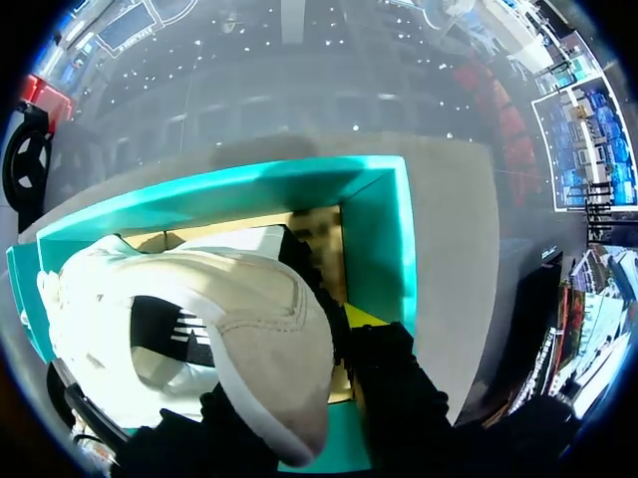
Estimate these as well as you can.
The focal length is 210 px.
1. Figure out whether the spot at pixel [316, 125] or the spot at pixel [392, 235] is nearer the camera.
The spot at pixel [392, 235]
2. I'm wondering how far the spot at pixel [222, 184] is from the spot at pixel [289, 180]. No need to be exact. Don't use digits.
Three centimetres
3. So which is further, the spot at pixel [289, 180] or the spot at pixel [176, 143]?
The spot at pixel [176, 143]
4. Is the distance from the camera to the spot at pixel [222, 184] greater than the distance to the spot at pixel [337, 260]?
No
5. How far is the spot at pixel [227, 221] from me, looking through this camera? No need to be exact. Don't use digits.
Twenty-one centimetres
